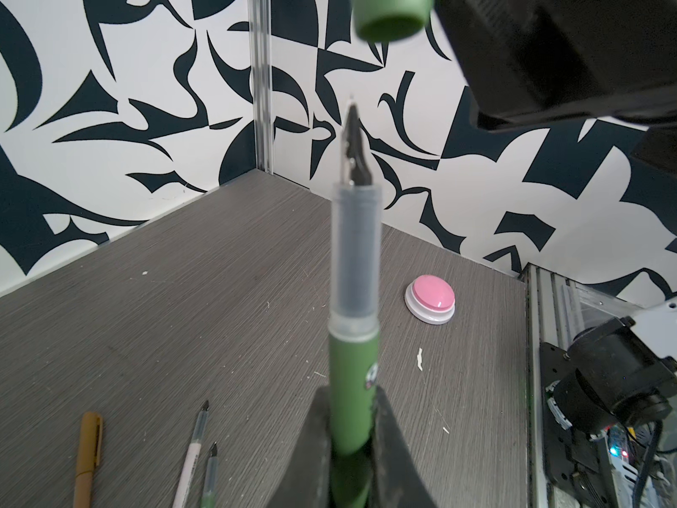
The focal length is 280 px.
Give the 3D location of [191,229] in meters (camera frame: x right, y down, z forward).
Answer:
(-0.295, -0.047, 0.576)

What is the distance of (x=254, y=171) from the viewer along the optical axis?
2.569 ft

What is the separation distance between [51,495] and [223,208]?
1.547ft

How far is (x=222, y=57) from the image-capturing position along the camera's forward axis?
0.613 metres

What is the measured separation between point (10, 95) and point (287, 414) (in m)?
0.528

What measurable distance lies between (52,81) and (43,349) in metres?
0.345

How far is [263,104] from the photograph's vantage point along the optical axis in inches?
28.91

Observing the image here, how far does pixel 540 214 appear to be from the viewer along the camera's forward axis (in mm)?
559

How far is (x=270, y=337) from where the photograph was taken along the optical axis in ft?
1.384

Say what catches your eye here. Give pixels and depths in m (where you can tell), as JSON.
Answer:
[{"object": "brown pen", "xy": [88, 454], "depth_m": 0.295}, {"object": "green pen", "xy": [355, 352]}, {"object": "button", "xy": [429, 299], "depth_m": 0.472}, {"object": "white-pink pen", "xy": [190, 454], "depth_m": 0.308}]

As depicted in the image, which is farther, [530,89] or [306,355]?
[306,355]

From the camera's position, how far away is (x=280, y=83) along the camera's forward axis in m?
0.698

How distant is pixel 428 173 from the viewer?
0.626 m

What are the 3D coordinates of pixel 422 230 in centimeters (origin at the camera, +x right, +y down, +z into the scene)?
(21.3, -5.6, 70.5)

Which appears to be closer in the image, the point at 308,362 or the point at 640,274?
the point at 308,362

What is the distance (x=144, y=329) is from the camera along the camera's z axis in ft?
1.341

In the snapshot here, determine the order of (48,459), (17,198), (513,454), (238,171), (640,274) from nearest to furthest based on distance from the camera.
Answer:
(48,459), (513,454), (17,198), (640,274), (238,171)

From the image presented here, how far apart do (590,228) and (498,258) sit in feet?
0.564
